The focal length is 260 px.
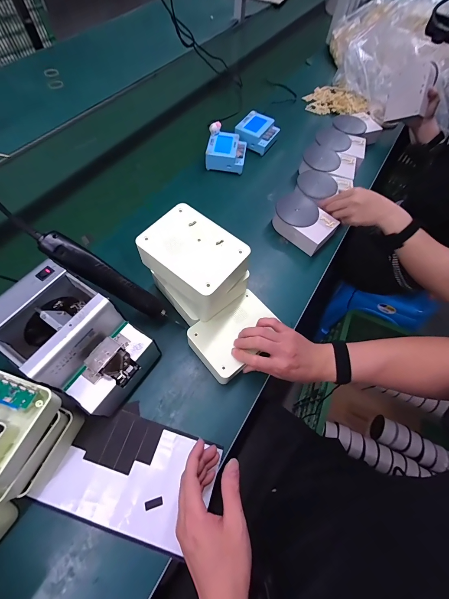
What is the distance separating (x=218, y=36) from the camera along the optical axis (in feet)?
3.750

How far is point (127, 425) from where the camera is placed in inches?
15.79

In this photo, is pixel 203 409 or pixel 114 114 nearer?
pixel 203 409

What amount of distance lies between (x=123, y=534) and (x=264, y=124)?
0.914 metres

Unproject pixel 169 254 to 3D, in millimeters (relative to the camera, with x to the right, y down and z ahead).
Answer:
(-76, -63, 357)

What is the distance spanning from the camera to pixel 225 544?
266mm

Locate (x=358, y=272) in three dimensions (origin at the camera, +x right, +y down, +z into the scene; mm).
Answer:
(438, -88, 839)

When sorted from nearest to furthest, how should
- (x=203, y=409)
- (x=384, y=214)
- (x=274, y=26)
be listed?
(x=203, y=409) → (x=384, y=214) → (x=274, y=26)

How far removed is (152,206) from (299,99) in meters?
0.667

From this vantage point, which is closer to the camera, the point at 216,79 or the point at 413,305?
the point at 413,305

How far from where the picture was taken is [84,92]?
855 mm

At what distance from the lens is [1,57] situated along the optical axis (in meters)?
1.369

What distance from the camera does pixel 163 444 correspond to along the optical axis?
39.3 cm

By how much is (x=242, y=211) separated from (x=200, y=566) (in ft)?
2.054

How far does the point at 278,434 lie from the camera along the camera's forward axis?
20.65 inches

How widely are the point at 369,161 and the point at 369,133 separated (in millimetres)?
78

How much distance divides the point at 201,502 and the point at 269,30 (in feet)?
5.854

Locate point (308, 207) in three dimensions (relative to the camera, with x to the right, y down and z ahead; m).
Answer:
(0.190, -0.208, 0.580)

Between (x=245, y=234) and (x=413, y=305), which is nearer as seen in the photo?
(x=245, y=234)

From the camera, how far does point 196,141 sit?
71.8cm

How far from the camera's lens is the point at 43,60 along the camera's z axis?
0.860 m

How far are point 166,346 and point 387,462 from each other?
92.1 cm

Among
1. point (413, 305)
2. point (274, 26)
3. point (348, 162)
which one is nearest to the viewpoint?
point (348, 162)
